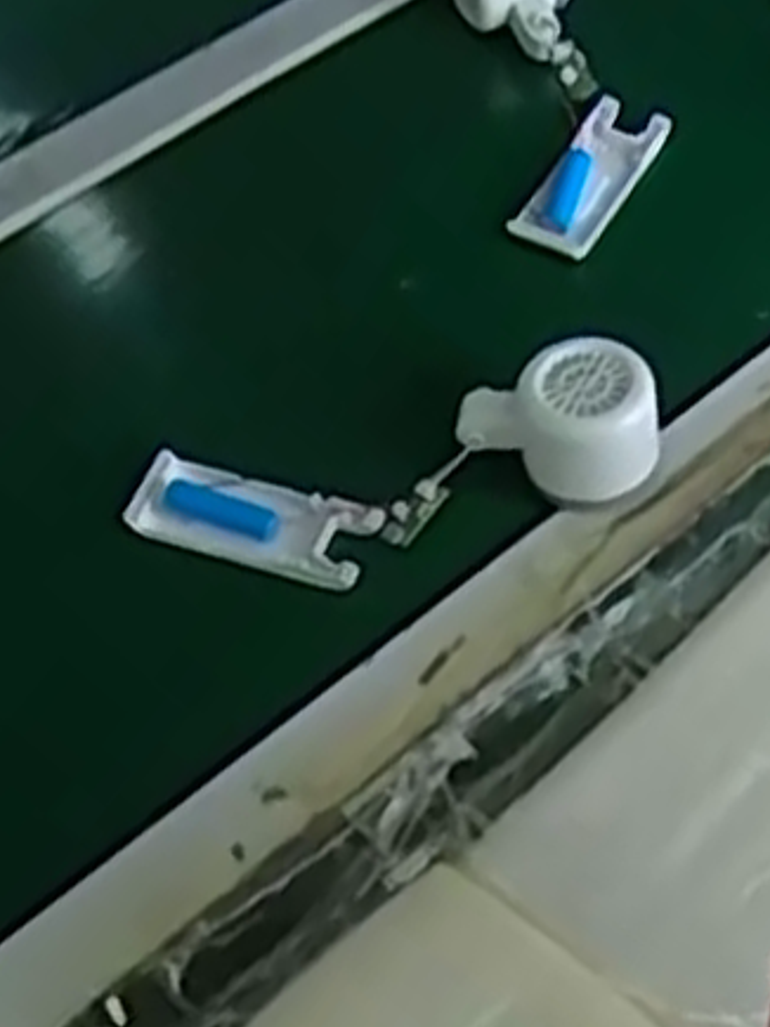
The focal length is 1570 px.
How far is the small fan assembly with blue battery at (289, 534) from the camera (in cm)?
65.8
